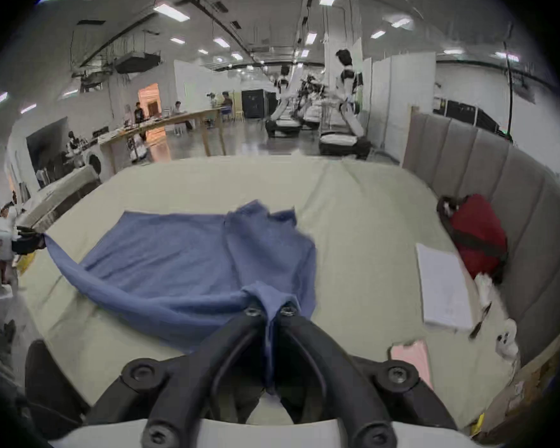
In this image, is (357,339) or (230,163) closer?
(357,339)

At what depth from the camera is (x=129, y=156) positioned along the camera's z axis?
209.8 cm

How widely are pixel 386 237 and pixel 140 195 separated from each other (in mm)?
924

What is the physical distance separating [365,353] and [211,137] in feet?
16.776

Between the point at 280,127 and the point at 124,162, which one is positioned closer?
the point at 124,162

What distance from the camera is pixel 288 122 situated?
3.216 m

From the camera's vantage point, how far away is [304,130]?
4.147 meters

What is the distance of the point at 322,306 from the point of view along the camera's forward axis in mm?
283

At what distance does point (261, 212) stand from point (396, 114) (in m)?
3.012

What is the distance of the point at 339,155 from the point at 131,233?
7.552 feet

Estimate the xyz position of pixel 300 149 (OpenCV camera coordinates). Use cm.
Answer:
(33.1, -120.8, 274.4)

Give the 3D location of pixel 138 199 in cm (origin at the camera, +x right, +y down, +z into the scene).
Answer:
(-58.8, -10.4, 59.7)

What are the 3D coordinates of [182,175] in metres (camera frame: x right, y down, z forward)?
(-0.469, -0.236, 0.771)

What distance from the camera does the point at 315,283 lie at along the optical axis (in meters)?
0.321

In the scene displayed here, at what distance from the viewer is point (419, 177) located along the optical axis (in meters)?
0.704

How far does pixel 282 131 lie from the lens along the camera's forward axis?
10.845ft

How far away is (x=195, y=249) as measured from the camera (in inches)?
15.06

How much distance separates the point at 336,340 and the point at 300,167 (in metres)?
0.711

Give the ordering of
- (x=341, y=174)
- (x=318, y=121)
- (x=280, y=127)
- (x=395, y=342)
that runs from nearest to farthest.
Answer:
(x=395, y=342) < (x=341, y=174) < (x=280, y=127) < (x=318, y=121)

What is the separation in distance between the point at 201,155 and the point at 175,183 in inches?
98.38

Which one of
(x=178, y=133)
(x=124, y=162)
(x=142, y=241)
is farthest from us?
(x=178, y=133)

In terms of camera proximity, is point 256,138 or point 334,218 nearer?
point 334,218

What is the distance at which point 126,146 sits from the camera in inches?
78.30
